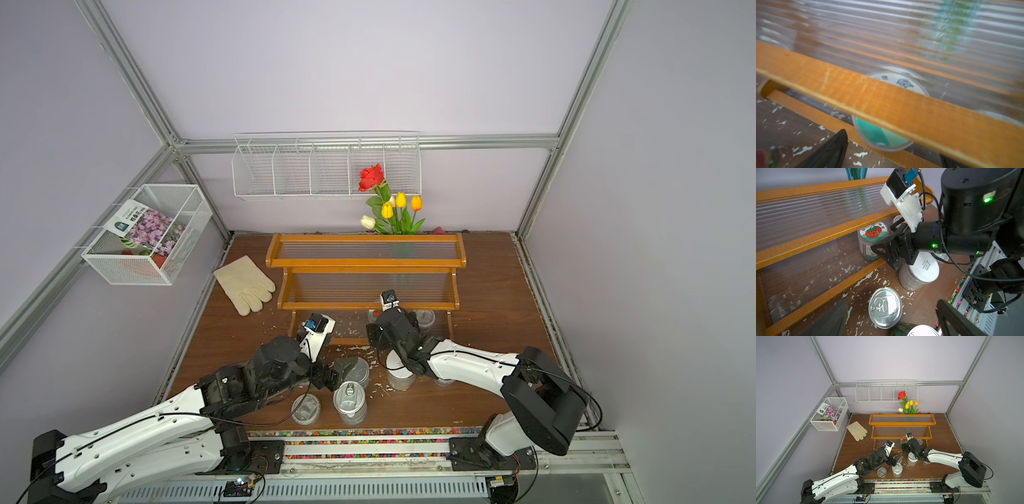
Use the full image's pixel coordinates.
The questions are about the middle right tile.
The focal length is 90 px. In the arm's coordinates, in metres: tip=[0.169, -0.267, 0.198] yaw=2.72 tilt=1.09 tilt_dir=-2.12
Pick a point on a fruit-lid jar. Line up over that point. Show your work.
Fruit-lid jar: at (873, 232)
Going straight down, the gripper lands at: (877, 312)
Offset right in the picture ≈ -0.029 m
Offset up in the picture ≈ 0.165 m
Picture right, in the arm's axes = (cos(yaw), sin(yaw)) = (cos(2.72), sin(2.72)) = (-0.912, 0.409)
Picture up, in the arm's axes = (-sin(yaw), cos(yaw)) = (-0.409, -0.912)
Move = offset right × picture right + offset up × picture up = -0.029 × (-0.912, 0.409) + 0.165 × (-0.409, -0.912) = (-0.041, -0.162) m
New position = tip + move = (0.169, -0.267) + (-0.041, -0.162) = (0.128, -0.429) m
Length of the move = √((-0.041)² + (-0.162)²) = 0.167 m
Already lined up (within 0.02 m)? 0.167 ≥ 0.02, so no
